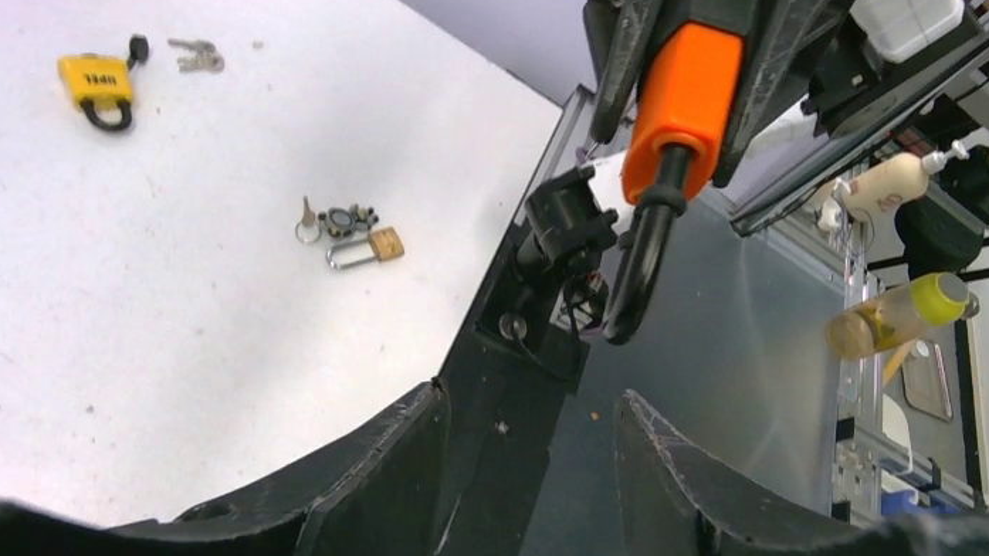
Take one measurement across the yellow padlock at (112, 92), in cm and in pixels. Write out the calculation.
Actual size ≈ 6.2 cm
Edge pixels: (102, 57), (124, 129)
Apparent size = sqrt((124 - 102)^2 + (129 - 57)^2) = 75 px
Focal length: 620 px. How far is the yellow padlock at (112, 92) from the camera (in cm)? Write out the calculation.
Distance from the camera = focal length * actual size / apparent size = 620 * 6.2 / 75 = 51.3 cm
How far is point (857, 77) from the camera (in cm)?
47.6
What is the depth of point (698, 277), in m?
0.80
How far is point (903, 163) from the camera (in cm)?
100.1
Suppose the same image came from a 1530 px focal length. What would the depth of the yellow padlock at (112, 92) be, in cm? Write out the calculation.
Distance from the camera = focal length * actual size / apparent size = 1530 * 6.2 / 75 = 126.5 cm
